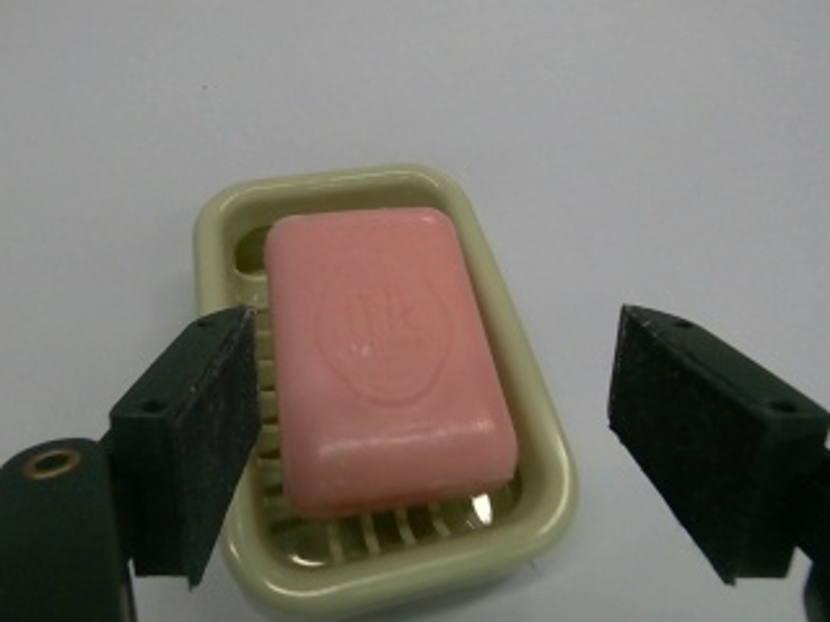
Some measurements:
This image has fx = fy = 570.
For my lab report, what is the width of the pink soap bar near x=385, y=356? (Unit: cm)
I'd say 5.0 centimetres.
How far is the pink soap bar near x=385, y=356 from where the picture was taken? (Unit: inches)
Estimated at 5.1 inches.
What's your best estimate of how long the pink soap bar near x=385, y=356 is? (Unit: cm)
Around 7.5 centimetres, longest side.
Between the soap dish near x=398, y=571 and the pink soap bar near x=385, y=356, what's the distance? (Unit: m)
Somewhere around 0.046 metres.
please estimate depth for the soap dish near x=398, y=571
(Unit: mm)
It's 120 millimetres away.
